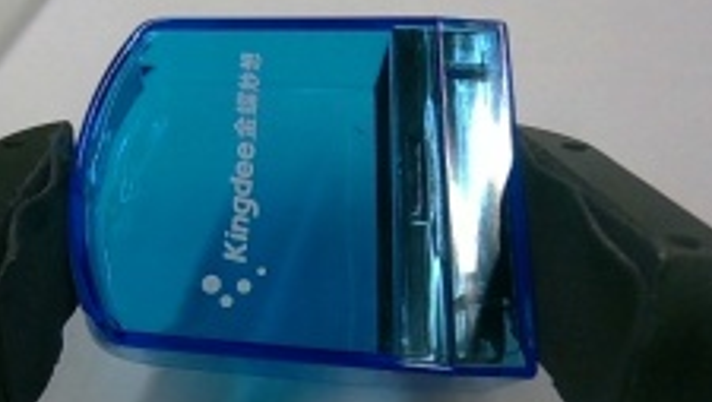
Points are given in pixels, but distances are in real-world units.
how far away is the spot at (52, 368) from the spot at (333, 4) About 110 mm.
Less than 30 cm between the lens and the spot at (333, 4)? Yep.
